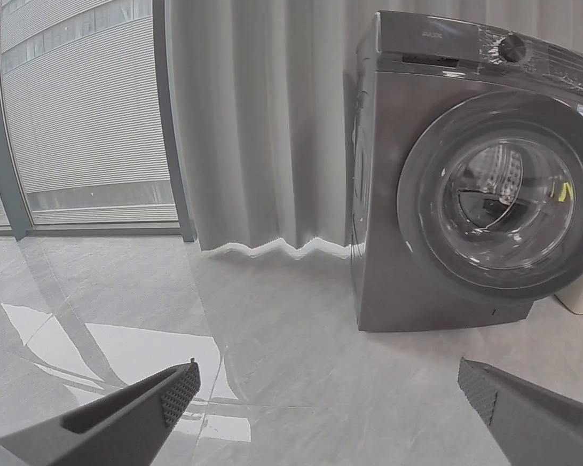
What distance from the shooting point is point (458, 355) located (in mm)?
682

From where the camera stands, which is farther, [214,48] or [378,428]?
[214,48]

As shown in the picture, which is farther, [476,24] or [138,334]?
[138,334]

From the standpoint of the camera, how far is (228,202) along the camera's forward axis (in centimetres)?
122.3

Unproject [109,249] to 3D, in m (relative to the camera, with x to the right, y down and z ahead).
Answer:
(-1.008, 0.094, 1.396)

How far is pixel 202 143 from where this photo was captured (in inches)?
42.99

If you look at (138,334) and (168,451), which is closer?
(168,451)

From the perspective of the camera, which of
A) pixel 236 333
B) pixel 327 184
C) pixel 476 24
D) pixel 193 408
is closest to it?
pixel 476 24

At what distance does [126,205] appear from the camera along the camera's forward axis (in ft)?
5.077

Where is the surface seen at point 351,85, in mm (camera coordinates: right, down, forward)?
(210, -539, 917)

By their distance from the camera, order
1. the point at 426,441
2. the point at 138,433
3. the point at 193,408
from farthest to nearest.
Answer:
the point at 193,408 → the point at 426,441 → the point at 138,433

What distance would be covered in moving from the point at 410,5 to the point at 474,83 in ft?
2.038

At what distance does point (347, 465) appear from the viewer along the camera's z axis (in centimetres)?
47.3

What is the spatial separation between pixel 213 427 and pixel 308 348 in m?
0.337

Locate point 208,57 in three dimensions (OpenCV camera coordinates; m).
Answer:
(-0.330, -0.662, 0.934)

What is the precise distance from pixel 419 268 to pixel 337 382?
0.368m

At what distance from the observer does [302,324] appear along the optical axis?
0.868 meters

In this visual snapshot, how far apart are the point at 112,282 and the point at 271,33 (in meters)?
1.215

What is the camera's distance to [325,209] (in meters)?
1.205

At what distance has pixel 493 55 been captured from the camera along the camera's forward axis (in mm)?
410

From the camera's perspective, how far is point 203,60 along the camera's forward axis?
3.079ft

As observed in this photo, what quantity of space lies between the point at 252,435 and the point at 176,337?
16.56 inches

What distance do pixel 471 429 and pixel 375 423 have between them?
23.4 centimetres
